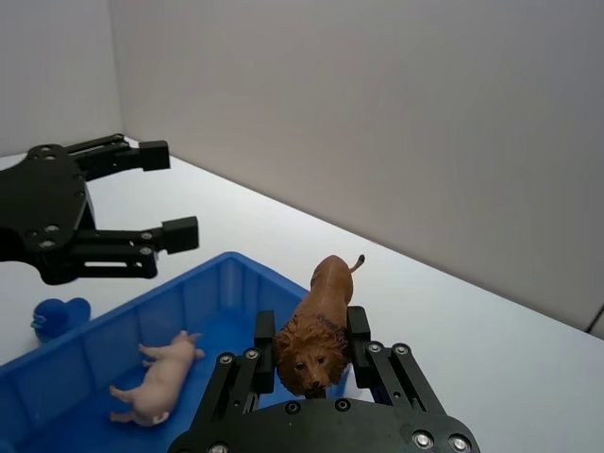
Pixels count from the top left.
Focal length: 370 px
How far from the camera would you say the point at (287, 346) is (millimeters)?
156 mm.

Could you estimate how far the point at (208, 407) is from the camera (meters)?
0.125 m.

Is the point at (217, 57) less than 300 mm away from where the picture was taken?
No.

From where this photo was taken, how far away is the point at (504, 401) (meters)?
0.355 m.

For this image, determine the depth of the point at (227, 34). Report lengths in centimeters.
60.2 cm.

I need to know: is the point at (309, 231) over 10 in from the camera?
Yes.

